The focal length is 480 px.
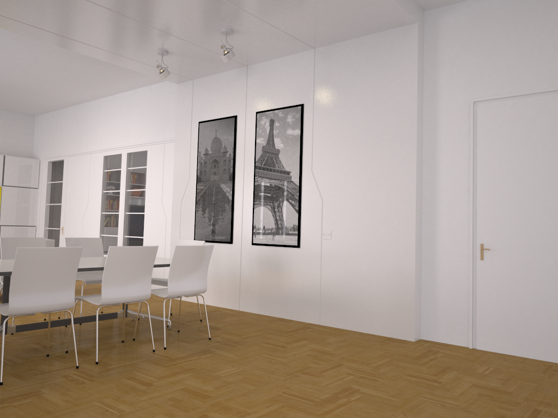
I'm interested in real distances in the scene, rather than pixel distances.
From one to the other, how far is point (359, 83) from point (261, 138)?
1.53m

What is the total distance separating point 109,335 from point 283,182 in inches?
105

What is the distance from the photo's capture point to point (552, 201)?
14.2 ft

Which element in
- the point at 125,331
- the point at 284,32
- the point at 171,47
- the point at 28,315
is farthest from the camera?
the point at 171,47

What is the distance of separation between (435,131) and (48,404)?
420cm

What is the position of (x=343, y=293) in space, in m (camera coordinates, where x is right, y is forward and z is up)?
(0.73, 5.45, -1.06)

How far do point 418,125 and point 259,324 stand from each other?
282 centimetres

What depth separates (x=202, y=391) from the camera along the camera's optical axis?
128 inches

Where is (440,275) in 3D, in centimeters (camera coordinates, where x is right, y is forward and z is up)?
(165, 494, -79)

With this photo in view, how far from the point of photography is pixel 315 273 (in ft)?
18.7

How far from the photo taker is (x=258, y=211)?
6.32 m

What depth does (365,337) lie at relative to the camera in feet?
16.5

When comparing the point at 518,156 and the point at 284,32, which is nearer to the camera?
the point at 518,156

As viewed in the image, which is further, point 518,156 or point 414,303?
point 414,303

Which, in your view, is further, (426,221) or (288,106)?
(288,106)

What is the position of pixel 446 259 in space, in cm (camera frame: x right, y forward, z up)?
(170, 491, -62)

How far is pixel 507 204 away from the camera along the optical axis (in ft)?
15.0

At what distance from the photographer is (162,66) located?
6763 millimetres

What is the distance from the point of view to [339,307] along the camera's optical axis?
547 centimetres

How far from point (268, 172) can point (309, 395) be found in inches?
136

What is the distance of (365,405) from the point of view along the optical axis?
3073 mm

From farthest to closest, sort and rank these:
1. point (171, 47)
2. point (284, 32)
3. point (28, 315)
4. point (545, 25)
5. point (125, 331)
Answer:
point (171, 47)
point (284, 32)
point (125, 331)
point (545, 25)
point (28, 315)

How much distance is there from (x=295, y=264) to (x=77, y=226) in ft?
18.2
